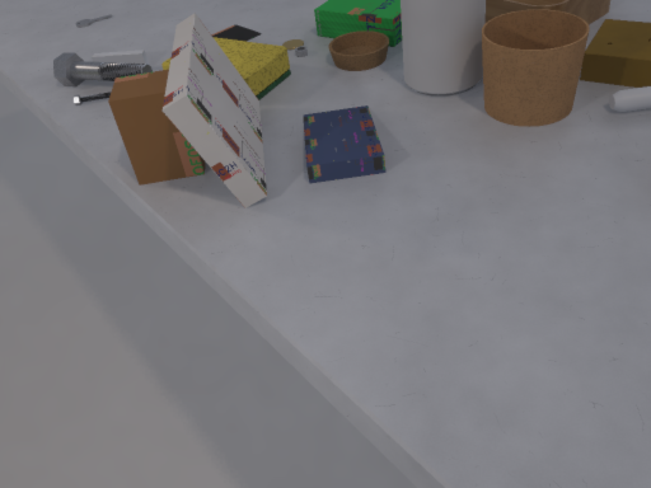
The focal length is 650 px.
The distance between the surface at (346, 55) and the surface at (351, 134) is 14.0 cm.
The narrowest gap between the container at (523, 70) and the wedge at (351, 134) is 9.8 cm.
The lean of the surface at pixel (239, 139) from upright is 23 deg.
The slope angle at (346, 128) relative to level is 8 deg.
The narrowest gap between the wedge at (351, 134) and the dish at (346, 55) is 7.2 cm.
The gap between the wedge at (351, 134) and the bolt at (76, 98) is 21.2 cm.
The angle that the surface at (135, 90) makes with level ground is 1 deg.
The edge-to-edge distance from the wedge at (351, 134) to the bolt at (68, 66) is 19.0 cm.
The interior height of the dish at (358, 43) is 1.4 cm.
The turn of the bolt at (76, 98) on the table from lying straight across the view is 8 deg.
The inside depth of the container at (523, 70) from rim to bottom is 6.1 cm.
